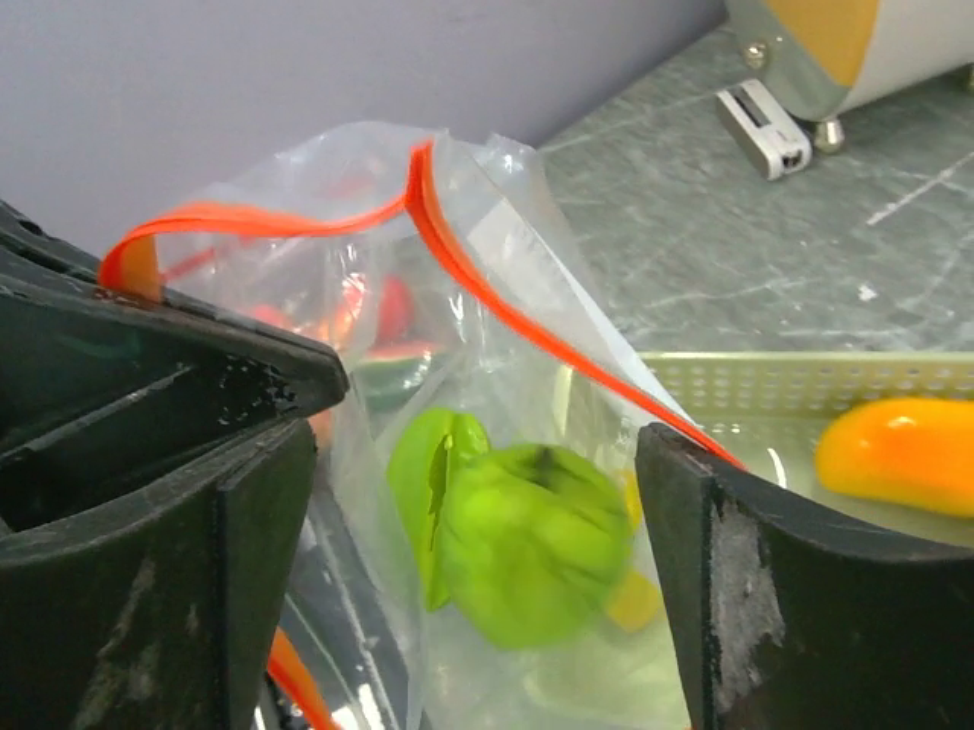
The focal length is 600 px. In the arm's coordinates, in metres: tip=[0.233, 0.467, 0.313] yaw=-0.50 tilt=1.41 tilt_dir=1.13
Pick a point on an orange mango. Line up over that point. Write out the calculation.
Orange mango: pixel (898, 449)
Spot straight below the gripper: (628, 590)
Error right in the picture ≈ 0.164 m
Error up in the picture ≈ 0.069 m
Picture right, in the arm's axes = (cos(yaw), sin(yaw)) = (cos(-0.50), sin(-0.50)) = (0.878, -0.479)
Picture up, in the arm's axes = (-sin(yaw), cos(yaw)) = (0.479, 0.878)
Move = error right × picture right + error up × picture up = 0.164 × (0.878, -0.479) + 0.069 × (0.479, 0.878) = (0.177, -0.018) m
Goal = tip + move = (0.233, 0.467) + (0.177, -0.018) = (0.410, 0.449) m
Length of the move = √(0.177² + (-0.018)²) = 0.178 m
Lined up already (within 0.02 m)? 0.178 ≥ 0.02, so no
